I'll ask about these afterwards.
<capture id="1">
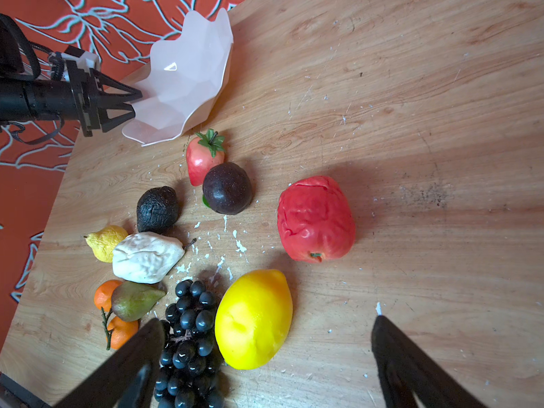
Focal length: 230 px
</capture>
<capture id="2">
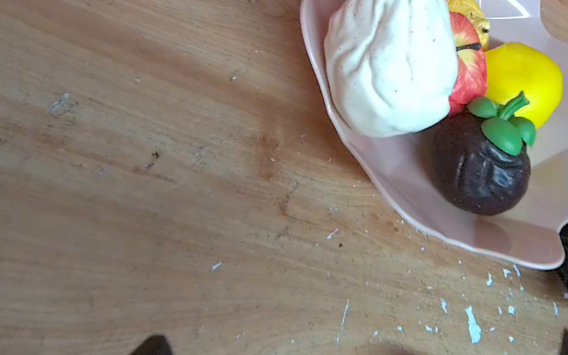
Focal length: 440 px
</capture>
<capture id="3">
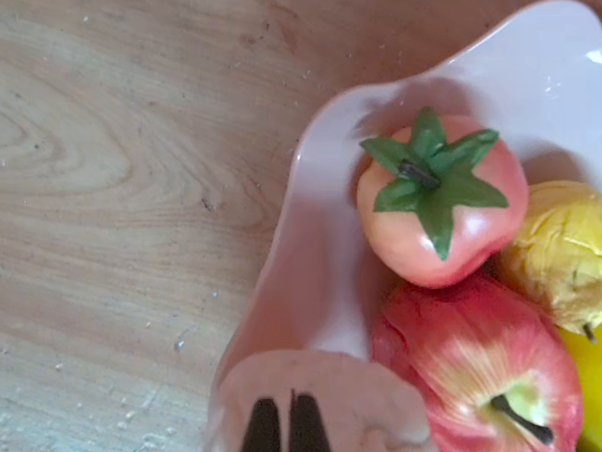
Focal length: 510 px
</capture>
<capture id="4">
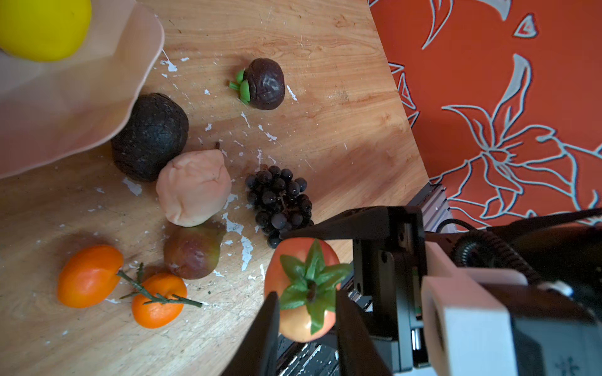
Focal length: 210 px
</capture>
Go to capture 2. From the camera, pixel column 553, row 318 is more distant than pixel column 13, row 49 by seven centimetres.
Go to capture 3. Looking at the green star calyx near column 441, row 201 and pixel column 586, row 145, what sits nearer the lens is the green star calyx near column 441, row 201.
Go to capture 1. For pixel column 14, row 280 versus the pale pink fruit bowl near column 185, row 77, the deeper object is pixel column 14, row 280.
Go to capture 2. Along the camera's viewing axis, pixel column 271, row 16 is twenty-nine centimetres out.
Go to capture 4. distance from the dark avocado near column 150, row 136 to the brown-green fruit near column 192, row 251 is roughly ten centimetres
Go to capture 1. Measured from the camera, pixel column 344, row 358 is twenty-one centimetres away.
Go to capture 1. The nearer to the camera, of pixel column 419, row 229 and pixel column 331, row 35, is pixel column 419, row 229.
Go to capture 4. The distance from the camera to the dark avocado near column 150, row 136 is nineteen centimetres.
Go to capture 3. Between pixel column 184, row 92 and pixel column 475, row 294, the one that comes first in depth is pixel column 475, row 294.
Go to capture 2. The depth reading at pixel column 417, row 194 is twenty-six centimetres.
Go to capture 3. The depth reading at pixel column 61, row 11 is twenty-two centimetres.
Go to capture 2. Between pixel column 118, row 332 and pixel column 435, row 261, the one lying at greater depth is pixel column 435, row 261.
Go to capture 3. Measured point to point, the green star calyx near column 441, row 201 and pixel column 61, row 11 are nineteen centimetres apart.
